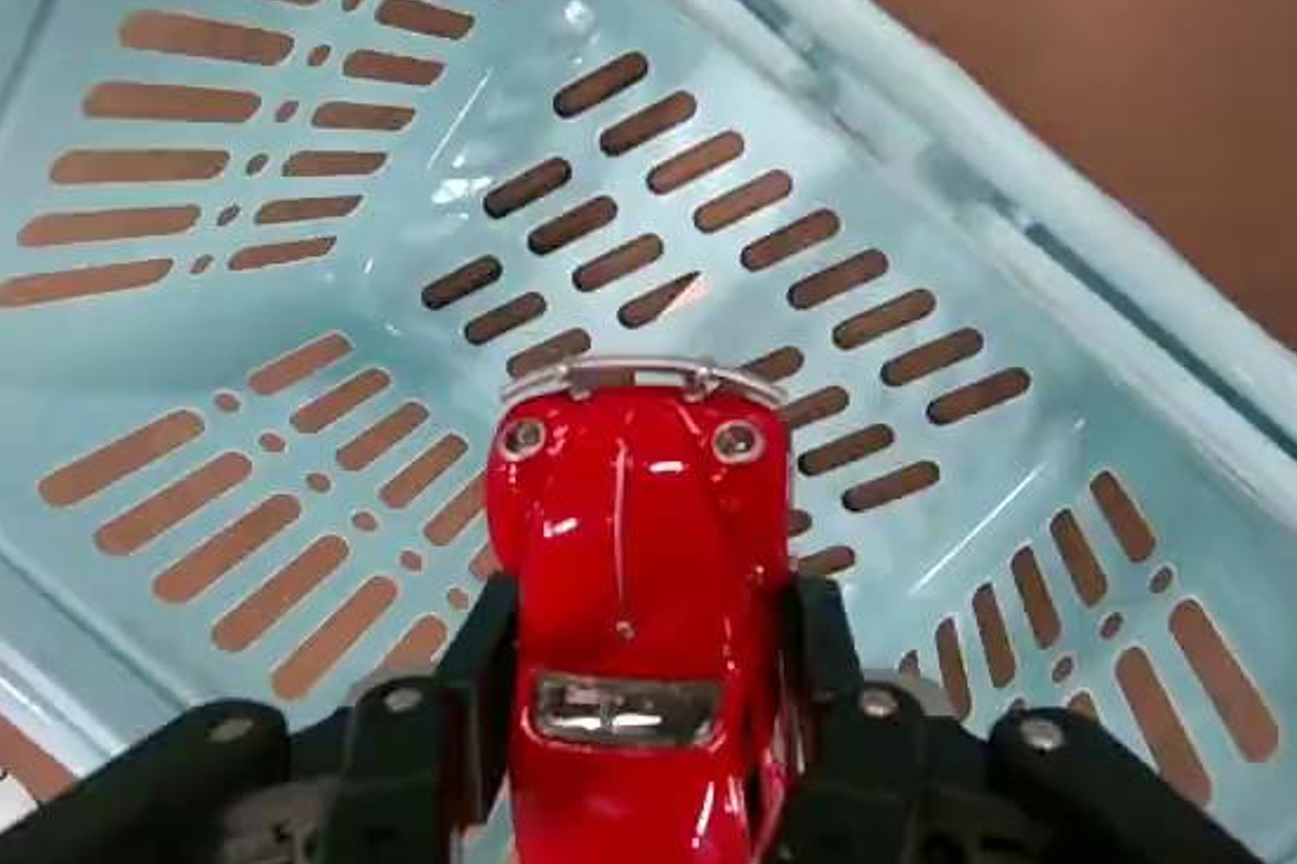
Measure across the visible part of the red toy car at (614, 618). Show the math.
Actual span ≈ 3.7 cm
Endpoints: (519, 621), (778, 614)
Span in pixels = sqrt((778 - 519)^2 + (621 - 614)^2) = 259 px
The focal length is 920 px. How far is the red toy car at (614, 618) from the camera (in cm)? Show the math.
Distance from the camera = focal length * actual span / span in pixels = 920 * 3.7 / 259 = 13.1 cm
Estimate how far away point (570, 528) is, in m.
0.129
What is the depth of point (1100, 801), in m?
0.088
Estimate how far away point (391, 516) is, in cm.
29.2
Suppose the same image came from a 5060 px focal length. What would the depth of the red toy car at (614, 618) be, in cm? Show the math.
Distance from the camera = focal length * actual span / span in pixels = 5060 * 3.7 / 259 = 72.3 cm
